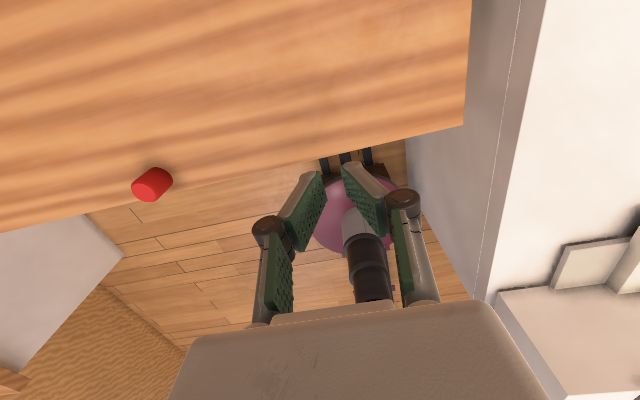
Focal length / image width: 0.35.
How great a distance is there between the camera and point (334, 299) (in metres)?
1.932

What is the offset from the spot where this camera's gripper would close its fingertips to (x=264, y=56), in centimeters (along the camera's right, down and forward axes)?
(-8.4, -18.7, 17.1)

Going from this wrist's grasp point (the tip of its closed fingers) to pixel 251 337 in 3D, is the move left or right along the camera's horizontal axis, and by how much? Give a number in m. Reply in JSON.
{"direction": "left", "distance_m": 0.026}

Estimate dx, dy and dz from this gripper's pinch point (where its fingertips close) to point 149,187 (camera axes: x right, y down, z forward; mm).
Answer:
(-282, -13, 231)

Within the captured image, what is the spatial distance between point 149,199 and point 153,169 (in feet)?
0.176

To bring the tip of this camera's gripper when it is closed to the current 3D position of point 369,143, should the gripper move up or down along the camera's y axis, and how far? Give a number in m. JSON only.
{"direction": "up", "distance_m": 0.085}

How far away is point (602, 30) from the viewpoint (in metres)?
0.325

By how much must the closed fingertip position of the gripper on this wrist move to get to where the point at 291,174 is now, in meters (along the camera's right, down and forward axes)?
(-0.162, -0.130, 1.143)

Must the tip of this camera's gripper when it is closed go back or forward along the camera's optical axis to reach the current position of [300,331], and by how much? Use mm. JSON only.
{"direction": "back", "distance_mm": 99}

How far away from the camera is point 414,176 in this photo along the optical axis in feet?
3.768

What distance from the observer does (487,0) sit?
415 millimetres

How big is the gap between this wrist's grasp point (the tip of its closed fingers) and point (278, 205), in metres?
1.285

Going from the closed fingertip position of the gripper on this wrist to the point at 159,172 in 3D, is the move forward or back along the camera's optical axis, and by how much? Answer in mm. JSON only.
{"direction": "forward", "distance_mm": 258}

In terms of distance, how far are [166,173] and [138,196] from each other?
0.186 feet

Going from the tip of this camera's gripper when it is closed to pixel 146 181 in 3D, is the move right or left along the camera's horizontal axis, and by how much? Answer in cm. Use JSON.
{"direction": "left", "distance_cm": 28.6}

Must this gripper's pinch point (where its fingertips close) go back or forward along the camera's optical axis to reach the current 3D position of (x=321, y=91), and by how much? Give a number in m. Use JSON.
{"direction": "forward", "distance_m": 0.195}

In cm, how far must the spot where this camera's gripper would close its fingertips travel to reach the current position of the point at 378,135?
26.4

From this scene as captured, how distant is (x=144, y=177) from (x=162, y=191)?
3.3cm

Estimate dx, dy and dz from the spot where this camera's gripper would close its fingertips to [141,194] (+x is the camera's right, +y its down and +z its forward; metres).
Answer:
(-0.301, -0.002, 0.239)

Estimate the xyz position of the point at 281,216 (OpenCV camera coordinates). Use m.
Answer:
(-0.020, 0.009, 0.125)
